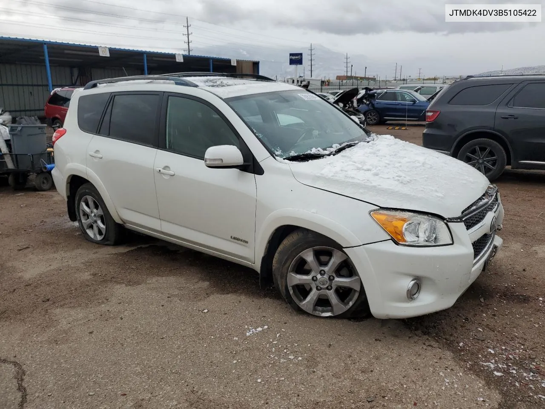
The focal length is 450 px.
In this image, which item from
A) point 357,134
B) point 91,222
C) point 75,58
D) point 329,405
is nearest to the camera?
point 329,405

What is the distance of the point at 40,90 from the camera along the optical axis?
2981 cm

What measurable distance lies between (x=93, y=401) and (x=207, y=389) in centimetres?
62

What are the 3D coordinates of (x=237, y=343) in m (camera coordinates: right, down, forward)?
(-0.23, 0.91, 2.99)

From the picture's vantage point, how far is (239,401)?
2451mm

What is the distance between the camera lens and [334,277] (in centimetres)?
305

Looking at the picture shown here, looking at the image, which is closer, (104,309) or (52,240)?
(104,309)

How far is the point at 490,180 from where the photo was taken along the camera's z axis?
7625 millimetres

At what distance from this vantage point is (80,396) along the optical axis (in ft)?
8.34

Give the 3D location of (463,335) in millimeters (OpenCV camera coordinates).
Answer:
(1257, 864, 2992)

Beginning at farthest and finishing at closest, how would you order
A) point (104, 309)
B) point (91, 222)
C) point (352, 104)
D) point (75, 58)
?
point (75, 58), point (352, 104), point (91, 222), point (104, 309)

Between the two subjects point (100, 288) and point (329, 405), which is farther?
point (100, 288)

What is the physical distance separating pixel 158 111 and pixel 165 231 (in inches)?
42.8

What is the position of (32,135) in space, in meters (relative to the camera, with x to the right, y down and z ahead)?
(-4.09, -1.18, 7.73)

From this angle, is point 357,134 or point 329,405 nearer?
point 329,405

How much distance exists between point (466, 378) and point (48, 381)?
2.42 metres

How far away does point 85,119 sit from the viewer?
4879 mm

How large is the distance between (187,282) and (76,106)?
2500 millimetres

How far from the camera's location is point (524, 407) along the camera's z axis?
2.33 metres

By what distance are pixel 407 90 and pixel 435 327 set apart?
18195 mm

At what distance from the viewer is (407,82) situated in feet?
162

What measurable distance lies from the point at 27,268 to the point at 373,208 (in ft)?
11.4

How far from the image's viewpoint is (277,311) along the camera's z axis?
3.39 metres
